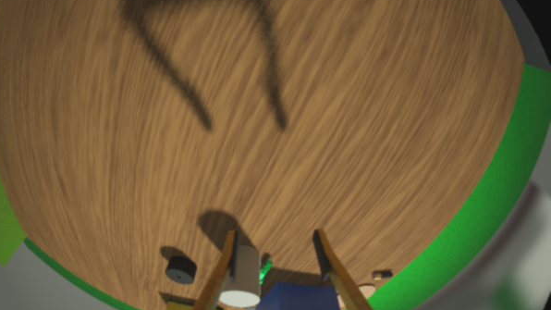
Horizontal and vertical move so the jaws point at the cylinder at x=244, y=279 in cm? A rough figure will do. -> The lateral and vertical move bringing the gripper in line with the cylinder at x=244, y=279 is 2 centimetres left and 8 centimetres down.
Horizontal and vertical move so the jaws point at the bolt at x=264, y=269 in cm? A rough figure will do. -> The lateral and vertical move bringing the gripper in line with the bolt at x=264, y=269 is 0 centimetres left and 11 centimetres down.
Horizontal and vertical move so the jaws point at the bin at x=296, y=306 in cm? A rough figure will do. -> The lateral and vertical move bringing the gripper in line with the bin at x=296, y=306 is 4 centimetres right and 17 centimetres down.
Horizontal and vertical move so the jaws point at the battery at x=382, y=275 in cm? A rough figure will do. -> The lateral and vertical move bringing the gripper in line with the battery at x=382, y=275 is 19 centimetres right and 17 centimetres down.
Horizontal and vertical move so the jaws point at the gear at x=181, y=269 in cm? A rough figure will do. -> The lateral and vertical move bringing the gripper in line with the gear at x=181, y=269 is 11 centimetres left and 11 centimetres down.
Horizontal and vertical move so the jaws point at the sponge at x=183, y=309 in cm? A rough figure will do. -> The lateral and vertical move bringing the gripper in line with the sponge at x=183, y=309 is 15 centimetres left and 28 centimetres down.
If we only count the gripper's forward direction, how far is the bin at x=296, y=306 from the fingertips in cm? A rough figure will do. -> For the fingertips to be even with the bin at x=296, y=306, the arm must advance 2 centimetres.
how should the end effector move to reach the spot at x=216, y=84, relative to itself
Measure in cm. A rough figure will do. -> My fingers reach the spot at x=216, y=84 once I move 4 centimetres left, 9 centimetres up and 6 centimetres forward.
